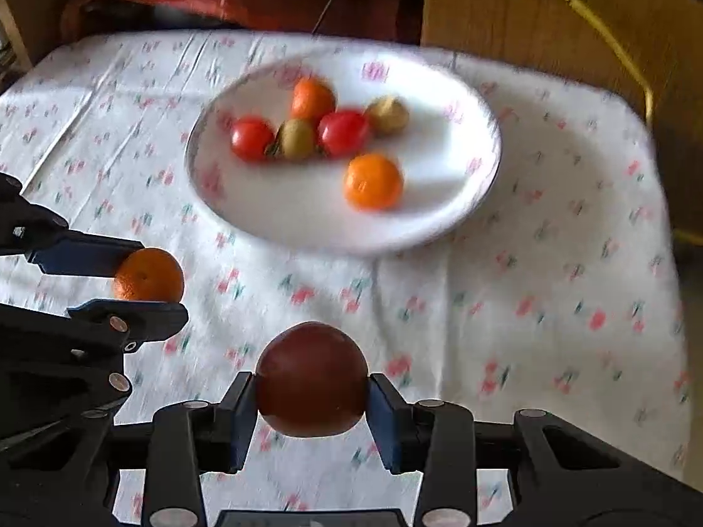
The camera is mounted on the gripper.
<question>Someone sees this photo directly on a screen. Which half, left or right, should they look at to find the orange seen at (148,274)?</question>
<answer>left</answer>
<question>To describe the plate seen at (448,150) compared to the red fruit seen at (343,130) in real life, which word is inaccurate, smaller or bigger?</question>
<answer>smaller</answer>
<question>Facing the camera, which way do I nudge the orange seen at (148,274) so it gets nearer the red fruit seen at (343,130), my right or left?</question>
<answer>left</answer>
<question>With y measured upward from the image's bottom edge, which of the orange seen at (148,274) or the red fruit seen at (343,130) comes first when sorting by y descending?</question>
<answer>the red fruit</answer>
